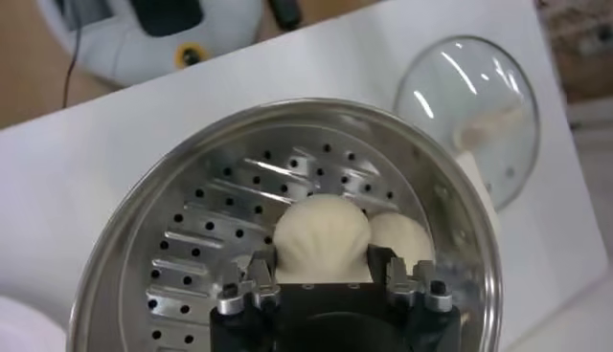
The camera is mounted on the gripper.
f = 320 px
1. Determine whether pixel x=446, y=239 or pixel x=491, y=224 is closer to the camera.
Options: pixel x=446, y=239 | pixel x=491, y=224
pixel x=491, y=224
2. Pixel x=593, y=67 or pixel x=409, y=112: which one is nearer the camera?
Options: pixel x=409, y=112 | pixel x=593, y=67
pixel x=409, y=112
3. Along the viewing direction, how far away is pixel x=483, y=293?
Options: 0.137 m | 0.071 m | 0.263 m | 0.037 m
0.263 m
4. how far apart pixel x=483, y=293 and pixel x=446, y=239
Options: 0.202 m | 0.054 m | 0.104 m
0.054 m
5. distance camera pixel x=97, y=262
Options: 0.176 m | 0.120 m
0.176 m
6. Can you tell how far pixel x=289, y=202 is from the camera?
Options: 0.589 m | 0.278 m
0.278 m
